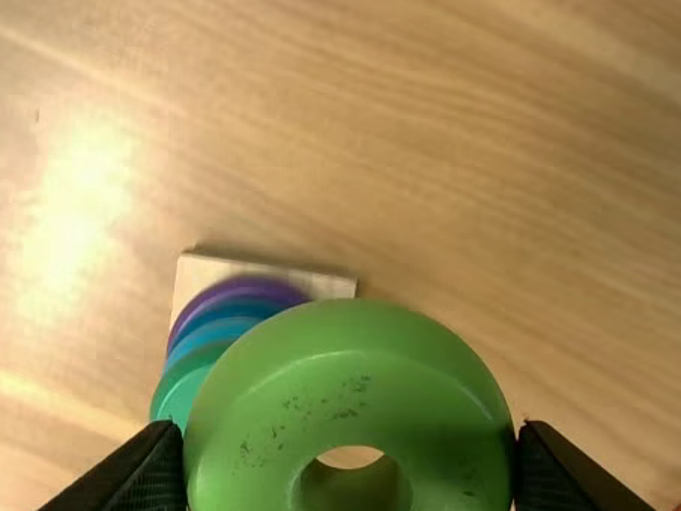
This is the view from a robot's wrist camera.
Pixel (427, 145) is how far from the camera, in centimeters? Roughly 28.0 centimeters from the viewpoint.
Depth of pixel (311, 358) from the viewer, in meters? Looks like 0.081 meters.
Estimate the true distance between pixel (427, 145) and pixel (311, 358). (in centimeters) roughly 21.5 centimeters
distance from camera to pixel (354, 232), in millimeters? Somewhere near 288 millimeters.
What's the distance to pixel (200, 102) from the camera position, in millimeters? Looks like 274 millimeters.
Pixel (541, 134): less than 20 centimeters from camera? no
